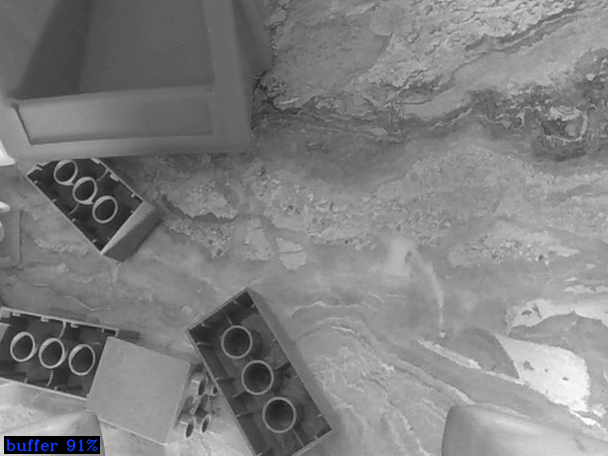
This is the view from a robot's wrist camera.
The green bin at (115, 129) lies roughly 17 centimeters from the fingertips.
